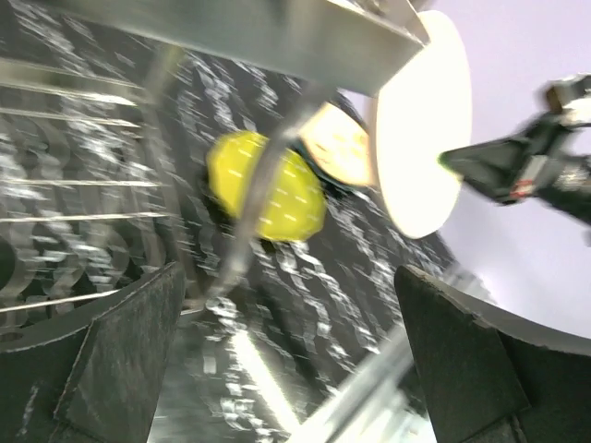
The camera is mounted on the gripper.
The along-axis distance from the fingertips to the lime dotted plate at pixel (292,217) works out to 12 inches.
